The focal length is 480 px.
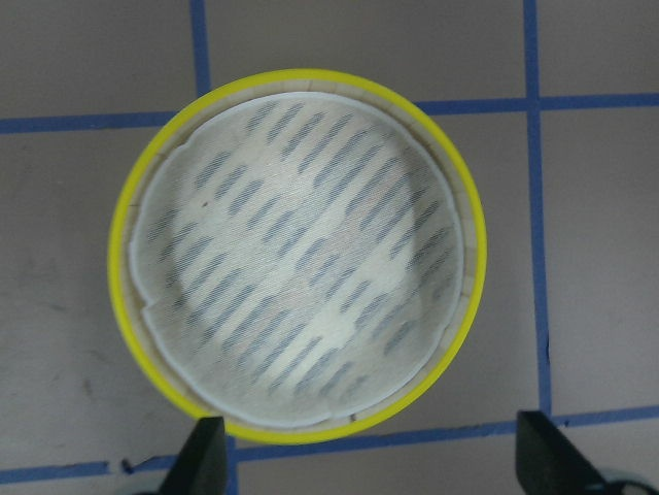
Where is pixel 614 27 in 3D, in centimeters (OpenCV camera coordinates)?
(20.7, -16.1, 35.1)

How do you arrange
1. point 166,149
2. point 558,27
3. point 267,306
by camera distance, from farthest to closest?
point 558,27
point 267,306
point 166,149

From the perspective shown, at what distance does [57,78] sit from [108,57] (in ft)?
0.121

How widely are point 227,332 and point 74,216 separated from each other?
5.20 inches

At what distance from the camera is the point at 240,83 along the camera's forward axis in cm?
30.4

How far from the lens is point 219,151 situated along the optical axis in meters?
0.314

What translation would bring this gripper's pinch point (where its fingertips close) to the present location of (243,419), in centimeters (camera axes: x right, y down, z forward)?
(-6.9, 5.0, 14.0)

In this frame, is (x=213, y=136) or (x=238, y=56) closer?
(x=213, y=136)

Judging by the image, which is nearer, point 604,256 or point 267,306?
point 267,306

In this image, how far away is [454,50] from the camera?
0.342m

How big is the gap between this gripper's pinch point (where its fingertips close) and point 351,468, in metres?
0.220

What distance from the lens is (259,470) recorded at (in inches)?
13.68

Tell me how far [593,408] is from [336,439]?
7.89 inches

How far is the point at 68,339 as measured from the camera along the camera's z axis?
1.078 feet

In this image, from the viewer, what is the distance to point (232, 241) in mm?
320

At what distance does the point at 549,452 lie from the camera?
12.3cm

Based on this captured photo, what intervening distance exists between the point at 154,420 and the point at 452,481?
0.224 meters

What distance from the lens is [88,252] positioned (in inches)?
12.92

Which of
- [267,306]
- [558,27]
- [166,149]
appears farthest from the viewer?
[558,27]

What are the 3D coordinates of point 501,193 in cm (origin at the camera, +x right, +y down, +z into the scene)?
(12.3, -3.8, 35.2)

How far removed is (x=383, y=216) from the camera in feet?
1.085

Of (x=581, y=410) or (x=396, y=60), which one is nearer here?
(x=396, y=60)

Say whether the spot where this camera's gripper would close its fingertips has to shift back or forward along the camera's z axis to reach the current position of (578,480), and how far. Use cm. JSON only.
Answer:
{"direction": "back", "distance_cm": 5.0}

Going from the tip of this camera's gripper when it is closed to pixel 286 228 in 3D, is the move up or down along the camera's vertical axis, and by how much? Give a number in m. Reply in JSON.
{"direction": "up", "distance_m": 0.071}

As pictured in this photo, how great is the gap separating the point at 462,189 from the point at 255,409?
7.79 inches

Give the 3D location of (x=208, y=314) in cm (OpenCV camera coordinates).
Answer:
(-8.5, 4.6, 31.6)

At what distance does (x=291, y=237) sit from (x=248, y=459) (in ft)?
0.545
